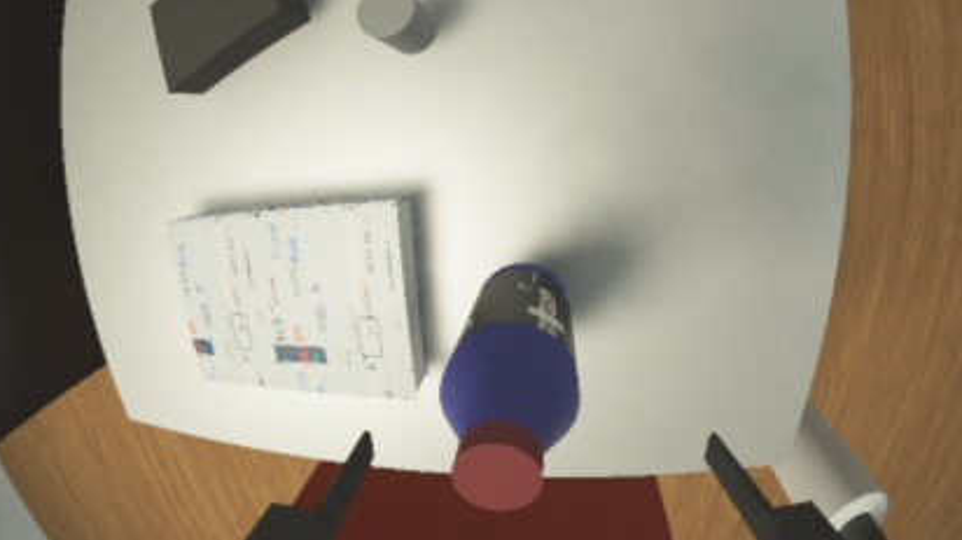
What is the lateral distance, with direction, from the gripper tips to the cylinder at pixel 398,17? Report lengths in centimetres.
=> Left 6.6 cm.
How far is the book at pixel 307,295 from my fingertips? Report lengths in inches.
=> Approximately 7.5 in.
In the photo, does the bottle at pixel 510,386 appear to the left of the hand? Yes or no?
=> Yes.
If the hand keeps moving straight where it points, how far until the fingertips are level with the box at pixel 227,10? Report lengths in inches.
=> Approximately 4.1 in.
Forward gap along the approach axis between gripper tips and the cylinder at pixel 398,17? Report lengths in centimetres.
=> Approximately 9.0 cm.
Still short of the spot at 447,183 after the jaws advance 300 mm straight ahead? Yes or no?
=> No.
